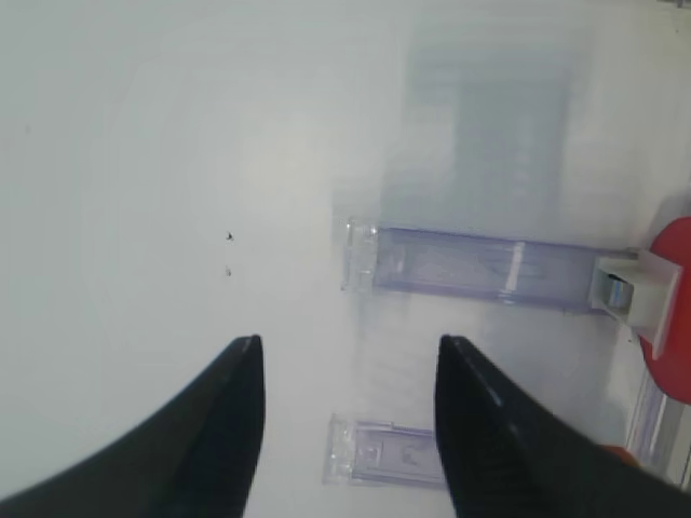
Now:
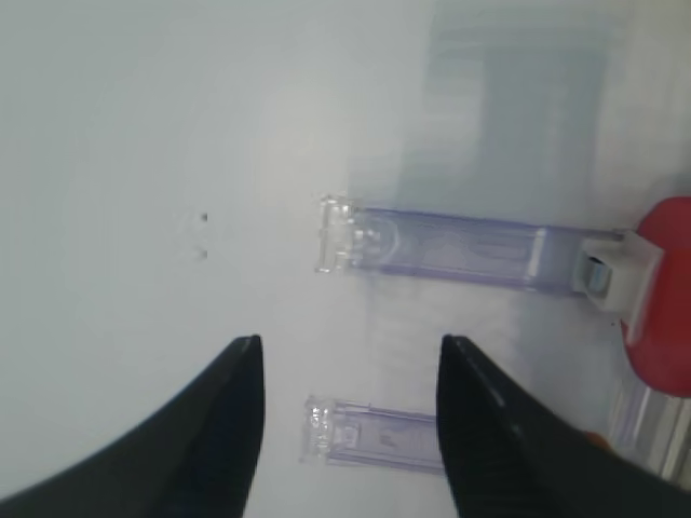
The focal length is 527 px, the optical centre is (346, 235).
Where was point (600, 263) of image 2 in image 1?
[620, 281]
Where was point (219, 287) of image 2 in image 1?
[244, 307]
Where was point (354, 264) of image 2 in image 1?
[376, 282]
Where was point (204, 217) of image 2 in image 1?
[229, 237]
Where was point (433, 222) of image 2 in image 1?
[455, 242]
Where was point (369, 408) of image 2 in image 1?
[392, 426]
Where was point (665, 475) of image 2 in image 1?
[684, 485]
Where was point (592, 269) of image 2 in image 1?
[610, 286]
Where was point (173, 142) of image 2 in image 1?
[202, 167]
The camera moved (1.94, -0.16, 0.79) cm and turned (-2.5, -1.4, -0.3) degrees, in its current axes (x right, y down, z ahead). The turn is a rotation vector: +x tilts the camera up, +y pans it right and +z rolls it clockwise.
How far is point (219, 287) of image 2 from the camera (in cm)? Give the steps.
Match in image 1: (244, 307)
Lens distortion: small
Without the rotation = (244, 307) rotated by (2.5, 1.4, 0.3) degrees = (257, 283)
Shift in x = 257 - 219 = 38 px
Pixels from centre = 257 - 346 = -89 px
Depth = (focal length · move right - pixels from centre · move ahead) / shift = (527 · 1.94 - (-89) · 0.79) / 38 = (1022.38 - (-70.31)) / 38 = 1092.69 / 38 = 28.8 cm
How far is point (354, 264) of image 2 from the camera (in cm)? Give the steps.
Match in image 1: (376, 282)
Lens distortion: small
Without the rotation = (376, 282) rotated by (2.5, 1.4, 0.3) degrees = (389, 259)
Shift in x = 389 - 354 = 35 px
Pixels from centre = 389 - 346 = 43 px
Depth = (focal length · move right - pixels from centre · move ahead) / shift = (527 · 1.94 - 43 · 0.79) / 35 = (1022.38 - 33.97) / 35 = 988.41 / 35 = 28.2 cm
